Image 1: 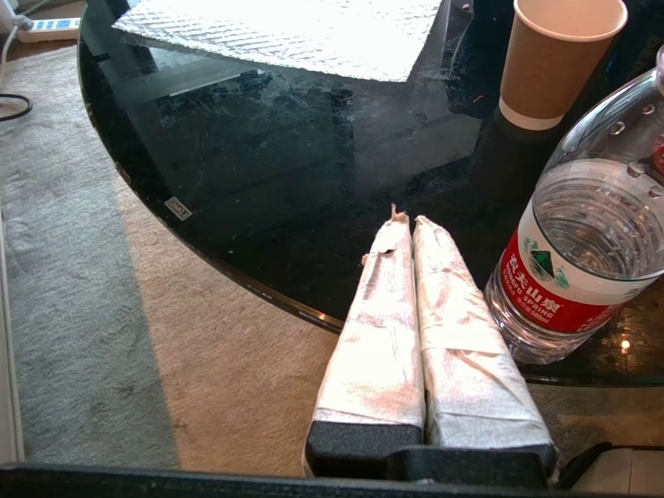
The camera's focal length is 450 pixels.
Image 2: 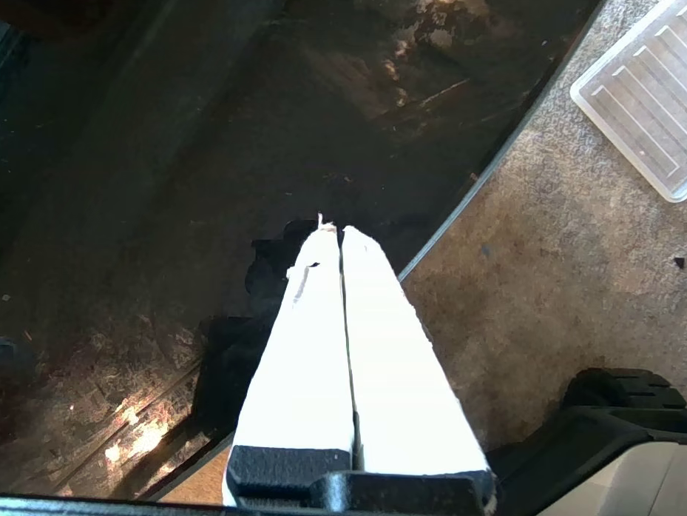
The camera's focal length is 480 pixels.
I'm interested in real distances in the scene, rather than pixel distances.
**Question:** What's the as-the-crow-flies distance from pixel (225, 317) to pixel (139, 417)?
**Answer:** 38 millimetres

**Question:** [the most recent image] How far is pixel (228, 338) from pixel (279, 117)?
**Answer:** 64 millimetres

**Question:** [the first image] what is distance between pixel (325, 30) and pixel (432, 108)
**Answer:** 153 millimetres

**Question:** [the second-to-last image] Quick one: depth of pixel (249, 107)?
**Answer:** 411 millimetres

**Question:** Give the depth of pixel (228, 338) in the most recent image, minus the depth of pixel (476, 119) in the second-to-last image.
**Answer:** -255 millimetres

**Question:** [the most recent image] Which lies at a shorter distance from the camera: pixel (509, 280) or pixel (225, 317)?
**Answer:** Pixel (225, 317)

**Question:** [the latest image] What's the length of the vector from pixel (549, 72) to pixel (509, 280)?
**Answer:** 486 millimetres

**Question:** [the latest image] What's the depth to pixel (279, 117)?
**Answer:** 134 millimetres

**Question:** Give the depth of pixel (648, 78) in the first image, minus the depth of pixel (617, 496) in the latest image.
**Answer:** -201 millimetres

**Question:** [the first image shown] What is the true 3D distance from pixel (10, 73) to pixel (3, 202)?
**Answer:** 415 millimetres

